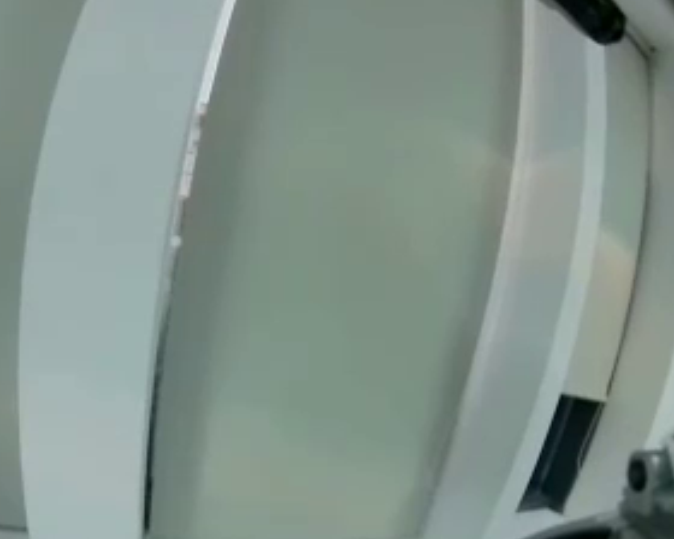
(1) Which is farther away in this picture, the spot at pixel (176, 410) or the spot at pixel (473, 128)?
Solution: The spot at pixel (473, 128).
(2) Which is farther away in this picture, the spot at pixel (552, 451) or the spot at pixel (143, 102)?
Solution: The spot at pixel (552, 451).
(3) Which is farther away in this picture, the spot at pixel (586, 388) or the spot at pixel (22, 85)?
Solution: The spot at pixel (586, 388).
(4) If I drew a straight line from the spot at pixel (586, 388) to the spot at pixel (176, 410), how long would it be?
Solution: ~156.1 centimeters.
(5) What is the true 3D distance from the spot at pixel (22, 85) to the spot at pixel (143, 102)?
Solution: ~34.8 centimeters.
(6) Calculate the distance from the spot at pixel (552, 451) to the spot at pixel (473, 128).
Solution: ~149.9 centimeters.
(7) distance camera the spot at pixel (294, 378)
Solution: ~78.4 centimeters.
